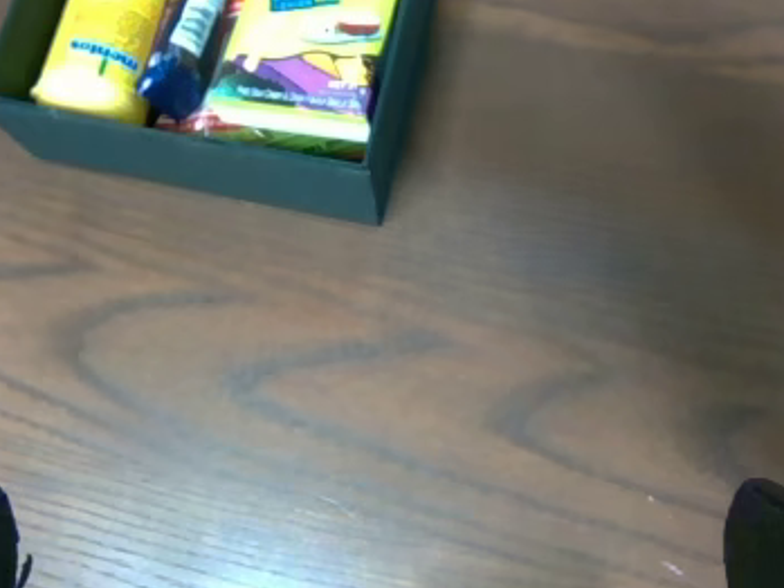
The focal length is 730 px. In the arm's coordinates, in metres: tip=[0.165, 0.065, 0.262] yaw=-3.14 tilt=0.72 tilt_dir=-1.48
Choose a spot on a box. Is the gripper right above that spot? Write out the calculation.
Box: at (313, 185)
Going straight down, the gripper lands at: (405, 503)
Offset right in the picture ≈ -0.042 m
Offset up in the picture ≈ 0.147 m
Picture right, in the arm's axes = (cos(yaw), sin(yaw)) = (cos(-3.14), sin(-3.14)) = (-1.000, -0.002)
Picture up, in the arm's axes = (-sin(yaw), cos(yaw)) = (0.002, -1.000)
Move = offset right × picture right + offset up × picture up = -0.042 × (-1.000, -0.002) + 0.147 × (0.002, -1.000) = (0.042, -0.147) m
New position = tip + move = (0.165, 0.065) + (0.042, -0.147) = (0.207, -0.082) m
Length of the move = √(0.042² + (-0.147)²) = 0.153 m
Lined up (within 0.02 m)? 0.153 ≥ 0.02, so no
